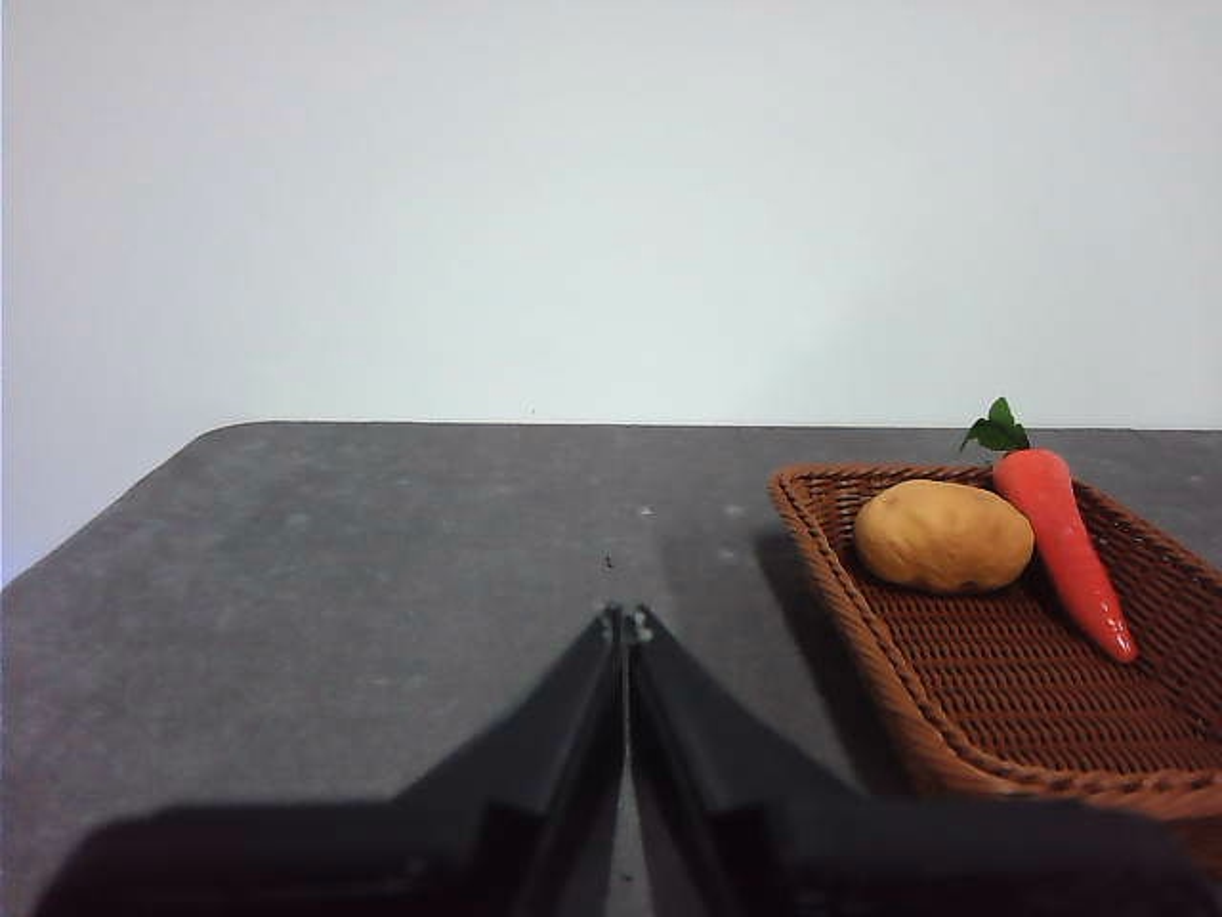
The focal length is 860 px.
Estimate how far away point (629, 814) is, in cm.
33.7
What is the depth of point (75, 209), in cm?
70.9
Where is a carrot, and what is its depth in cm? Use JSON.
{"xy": [1033, 478], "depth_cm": 49.5}
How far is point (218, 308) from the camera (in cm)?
74.0
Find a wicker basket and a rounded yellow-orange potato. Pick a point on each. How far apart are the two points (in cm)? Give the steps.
Wicker basket: at (999, 702), depth ≈ 39.5 cm
Rounded yellow-orange potato: at (936, 535), depth ≈ 46.3 cm
Gap across the image ≈ 6.9 cm
Depth gap = 46.3 − 39.5 = 6.8 cm
Total distance = √(gap across the image² + depth gap²) = √(6.9² + 6.8²) = 9.7 cm
